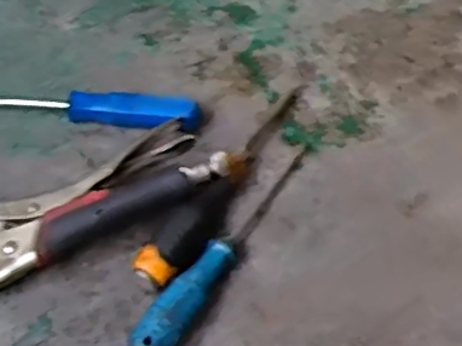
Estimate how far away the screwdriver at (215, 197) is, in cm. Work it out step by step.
Edges: (303, 86), (139, 276)
Real size parallel to the image plane ~ 18.1 cm
Size in the image = sqrt((303 - 139)**2 + (276 - 86)**2) = 251 px
Focal length ~ 780 px
Depth = focal length * real size / size in the image = 780 * 18.1 / 251 = 56.2 cm
